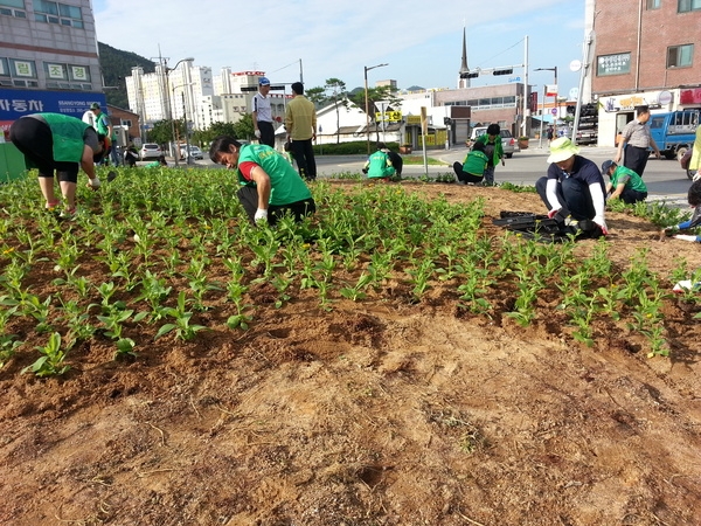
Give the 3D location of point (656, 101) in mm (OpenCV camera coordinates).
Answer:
(20817, -11026, 36344)

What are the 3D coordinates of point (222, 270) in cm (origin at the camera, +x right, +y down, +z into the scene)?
(-96, 6, 402)

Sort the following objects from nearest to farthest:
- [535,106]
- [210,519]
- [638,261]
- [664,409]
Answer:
[210,519], [664,409], [638,261], [535,106]

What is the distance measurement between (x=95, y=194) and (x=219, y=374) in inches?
169

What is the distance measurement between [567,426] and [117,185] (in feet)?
19.3

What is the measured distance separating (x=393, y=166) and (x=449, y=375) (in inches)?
285

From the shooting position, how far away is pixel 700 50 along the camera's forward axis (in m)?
34.8

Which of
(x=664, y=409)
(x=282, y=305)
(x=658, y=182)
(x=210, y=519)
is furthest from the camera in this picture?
(x=658, y=182)

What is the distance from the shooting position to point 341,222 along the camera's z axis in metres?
4.88

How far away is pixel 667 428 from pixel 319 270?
7.62 feet

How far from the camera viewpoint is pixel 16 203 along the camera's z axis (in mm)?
5586

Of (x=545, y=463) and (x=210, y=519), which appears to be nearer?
(x=210, y=519)

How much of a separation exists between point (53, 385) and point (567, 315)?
9.77 ft

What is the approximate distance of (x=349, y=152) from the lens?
47938 millimetres

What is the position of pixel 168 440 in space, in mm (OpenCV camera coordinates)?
(-749, 730, 2199)

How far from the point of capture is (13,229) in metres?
4.88

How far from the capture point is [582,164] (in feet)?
17.8

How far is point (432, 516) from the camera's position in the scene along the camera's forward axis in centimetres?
183

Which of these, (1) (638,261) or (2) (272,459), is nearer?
(2) (272,459)

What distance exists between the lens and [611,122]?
3881cm

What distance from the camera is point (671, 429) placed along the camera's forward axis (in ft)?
7.89

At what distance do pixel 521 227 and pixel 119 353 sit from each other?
4.09 meters

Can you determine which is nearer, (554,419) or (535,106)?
(554,419)
